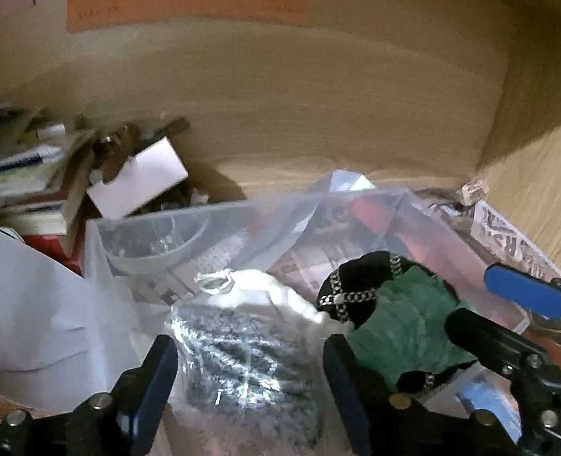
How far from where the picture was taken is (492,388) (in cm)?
18.2

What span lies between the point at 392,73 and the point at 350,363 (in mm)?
308

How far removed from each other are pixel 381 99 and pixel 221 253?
0.238m

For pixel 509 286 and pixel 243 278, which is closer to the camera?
pixel 509 286

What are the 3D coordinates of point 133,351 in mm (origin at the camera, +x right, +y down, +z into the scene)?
(-84, 70, 151)

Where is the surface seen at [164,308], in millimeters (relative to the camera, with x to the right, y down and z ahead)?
(-84, 58, 206)

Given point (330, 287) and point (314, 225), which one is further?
point (314, 225)

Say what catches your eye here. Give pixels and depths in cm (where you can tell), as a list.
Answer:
- clear bag (247, 371)
- clear plastic box (112, 261)
- small white carton (142, 181): 20.3 cm

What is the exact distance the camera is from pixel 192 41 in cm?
21.7

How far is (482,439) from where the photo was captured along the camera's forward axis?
0.052 meters

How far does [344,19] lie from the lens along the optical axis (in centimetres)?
24.0

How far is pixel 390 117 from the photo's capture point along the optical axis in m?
0.323

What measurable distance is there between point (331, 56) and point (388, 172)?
16.9 cm

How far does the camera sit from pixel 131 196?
0.203m

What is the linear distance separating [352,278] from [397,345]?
79mm

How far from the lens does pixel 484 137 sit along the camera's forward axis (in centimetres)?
37.9

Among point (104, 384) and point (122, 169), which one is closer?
point (104, 384)

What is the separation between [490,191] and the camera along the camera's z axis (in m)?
0.389
